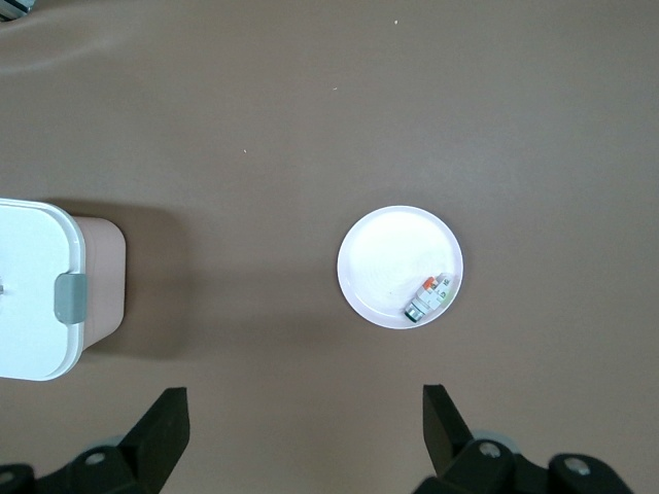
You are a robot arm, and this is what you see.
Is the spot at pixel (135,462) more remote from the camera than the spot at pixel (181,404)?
No.
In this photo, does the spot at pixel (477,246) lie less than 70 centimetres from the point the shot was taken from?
Yes.
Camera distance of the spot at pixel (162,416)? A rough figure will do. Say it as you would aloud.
Thirteen centimetres.
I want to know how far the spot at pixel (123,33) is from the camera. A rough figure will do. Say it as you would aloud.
Sixty-three centimetres.
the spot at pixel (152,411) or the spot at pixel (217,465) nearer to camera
The spot at pixel (152,411).
